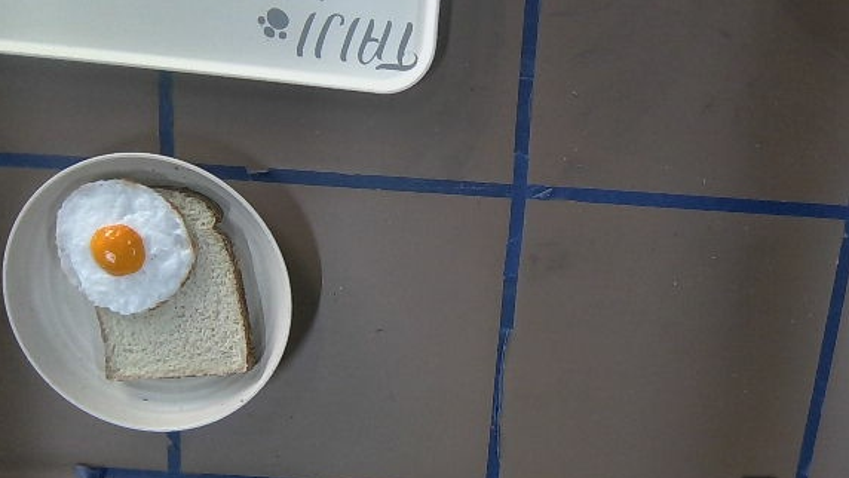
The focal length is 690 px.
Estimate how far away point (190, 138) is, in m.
0.47
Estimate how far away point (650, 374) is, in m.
0.51
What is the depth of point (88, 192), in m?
0.46
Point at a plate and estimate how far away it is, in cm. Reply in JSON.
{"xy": [52, 321], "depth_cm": 49.0}
